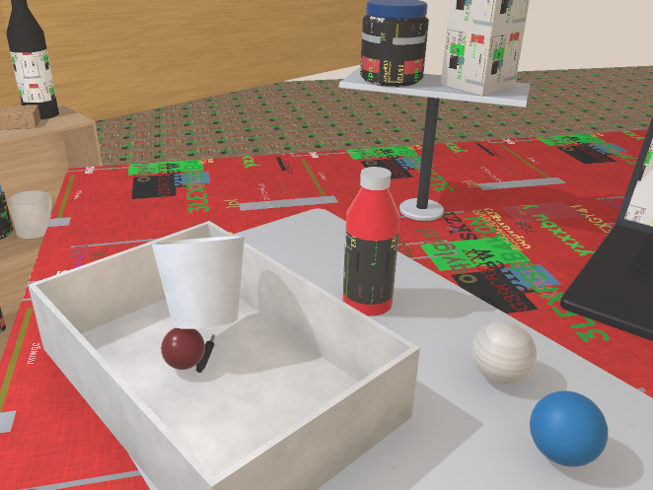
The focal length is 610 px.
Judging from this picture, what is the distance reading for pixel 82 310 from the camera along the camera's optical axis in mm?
602

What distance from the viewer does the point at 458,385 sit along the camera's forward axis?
564 millimetres

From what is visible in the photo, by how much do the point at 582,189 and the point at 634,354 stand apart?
41.9cm

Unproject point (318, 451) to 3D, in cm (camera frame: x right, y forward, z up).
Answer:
(-0.6, 44.1, -14.9)

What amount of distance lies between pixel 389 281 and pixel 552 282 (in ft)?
0.71

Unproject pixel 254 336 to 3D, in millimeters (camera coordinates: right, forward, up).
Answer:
(-72, 615, -93)

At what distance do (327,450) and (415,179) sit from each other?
0.61 m

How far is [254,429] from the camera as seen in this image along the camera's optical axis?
50.7 centimetres

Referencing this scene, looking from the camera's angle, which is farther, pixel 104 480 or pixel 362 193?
pixel 362 193

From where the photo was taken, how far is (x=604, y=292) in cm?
68.8

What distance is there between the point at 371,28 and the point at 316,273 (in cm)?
31.0

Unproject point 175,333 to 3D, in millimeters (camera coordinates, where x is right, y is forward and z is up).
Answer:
(-137, 549, -80)

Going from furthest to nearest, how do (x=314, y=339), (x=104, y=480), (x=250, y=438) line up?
(x=314, y=339)
(x=250, y=438)
(x=104, y=480)

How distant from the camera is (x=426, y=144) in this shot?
32.61 inches

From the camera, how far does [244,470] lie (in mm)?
387

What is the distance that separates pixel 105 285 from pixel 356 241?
258mm

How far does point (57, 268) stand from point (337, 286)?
1.108ft

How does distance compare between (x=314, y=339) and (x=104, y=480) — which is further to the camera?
(x=314, y=339)

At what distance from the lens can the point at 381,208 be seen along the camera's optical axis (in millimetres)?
603

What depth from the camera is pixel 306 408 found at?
52.9 centimetres

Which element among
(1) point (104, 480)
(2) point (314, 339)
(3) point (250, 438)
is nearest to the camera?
(1) point (104, 480)

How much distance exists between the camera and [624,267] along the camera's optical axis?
2.415 ft
